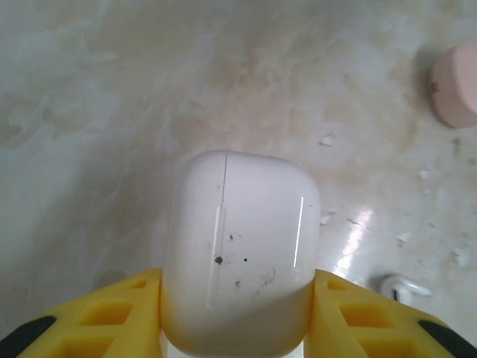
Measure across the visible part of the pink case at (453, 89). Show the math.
Real size ≈ 5.4 cm
Opposite edges: (453, 47), (453, 127)
Apparent size = 127 - 47 = 80 px
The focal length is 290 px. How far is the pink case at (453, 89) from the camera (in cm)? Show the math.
Distance = focal length * real size / apparent size = 290 * 5.4 / 80 = 19.6 cm
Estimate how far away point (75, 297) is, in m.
0.146
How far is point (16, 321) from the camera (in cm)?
13.9
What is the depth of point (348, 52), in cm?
21.1
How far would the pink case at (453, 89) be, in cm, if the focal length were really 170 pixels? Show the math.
Distance = focal length * real size / apparent size = 170 * 5.4 / 80 = 11.5 cm
